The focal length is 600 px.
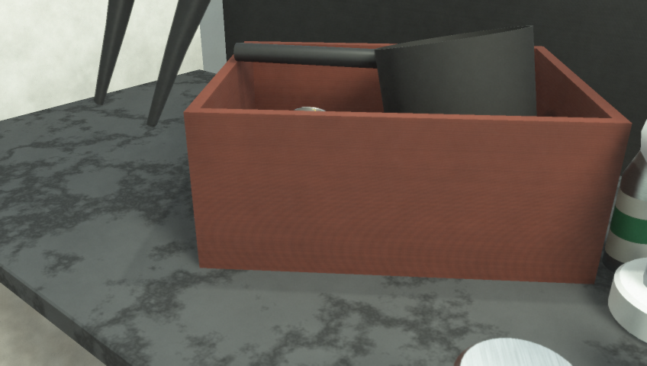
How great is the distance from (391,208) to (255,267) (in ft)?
0.507

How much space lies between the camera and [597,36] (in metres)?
0.885

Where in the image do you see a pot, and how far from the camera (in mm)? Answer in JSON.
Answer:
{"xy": [433, 71], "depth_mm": 593}

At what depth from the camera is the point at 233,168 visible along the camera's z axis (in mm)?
573

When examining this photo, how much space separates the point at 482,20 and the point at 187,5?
0.751m

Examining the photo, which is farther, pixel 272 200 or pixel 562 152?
pixel 272 200

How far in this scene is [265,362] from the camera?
1.636 feet

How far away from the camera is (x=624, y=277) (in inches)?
21.67

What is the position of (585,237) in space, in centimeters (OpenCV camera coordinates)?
(25.2, 5.2, 57.9)

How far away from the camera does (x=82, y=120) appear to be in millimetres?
1036

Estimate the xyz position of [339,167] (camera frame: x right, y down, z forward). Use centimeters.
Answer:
(1.5, -1.5, 56.5)

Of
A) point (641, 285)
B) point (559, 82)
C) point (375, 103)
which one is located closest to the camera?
point (641, 285)

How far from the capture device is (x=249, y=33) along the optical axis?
4.402ft

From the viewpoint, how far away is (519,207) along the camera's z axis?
570mm

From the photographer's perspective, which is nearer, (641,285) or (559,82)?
(641,285)

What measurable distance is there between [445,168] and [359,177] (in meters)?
0.080

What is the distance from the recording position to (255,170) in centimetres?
57.2

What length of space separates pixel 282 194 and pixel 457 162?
168 mm
